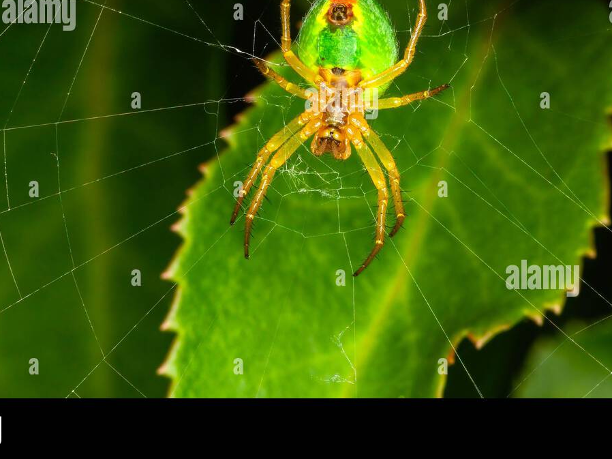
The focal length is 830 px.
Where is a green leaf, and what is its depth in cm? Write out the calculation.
Location: (437, 228)
Edges: (178, 395), (607, 22)
Size in the image = sqrt((607 - 178)^2 + (395 - 22)^2) = 568 px
True size ≈ 1.9 cm
Distance = focal length * true size / size in the image = 830 * 1.9 / 568 = 2.8 cm
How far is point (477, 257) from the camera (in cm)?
2.8
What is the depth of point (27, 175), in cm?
3.3
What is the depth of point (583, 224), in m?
0.028
